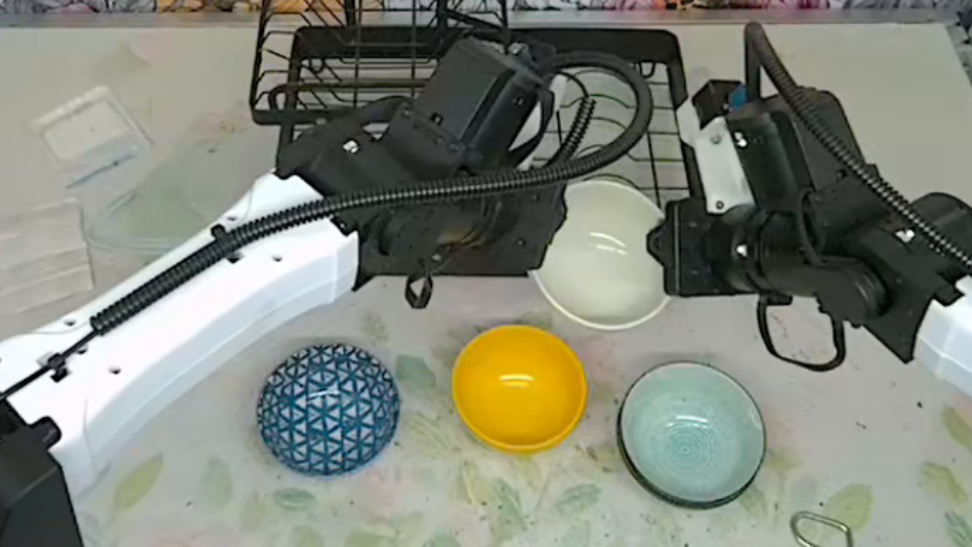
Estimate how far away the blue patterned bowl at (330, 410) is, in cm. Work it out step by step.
Actual size ≈ 11.2 cm
Opposite edges: (299, 471), (360, 348)
Apparent size = sqrt((360 - 299)^2 + (471 - 348)^2) = 137 px
Focal length ≈ 1070 px
Distance from the camera = focal length * actual size / apparent size = 1070 * 11.2 / 137 = 87.5 cm
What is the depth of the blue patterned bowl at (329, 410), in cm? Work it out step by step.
Actual size ≈ 11.8 cm
Opposite edges: (266, 378), (392, 441)
Apparent size = sqrt((392 - 266)^2 + (441 - 378)^2) = 141 px
Distance from the camera = focal length * actual size / apparent size = 1070 * 11.8 / 141 = 89.5 cm
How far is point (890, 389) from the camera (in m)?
0.949
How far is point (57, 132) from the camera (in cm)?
113.0
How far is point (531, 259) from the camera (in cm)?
71.3
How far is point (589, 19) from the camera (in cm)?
129.3
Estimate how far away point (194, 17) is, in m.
1.280
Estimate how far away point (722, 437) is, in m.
0.876
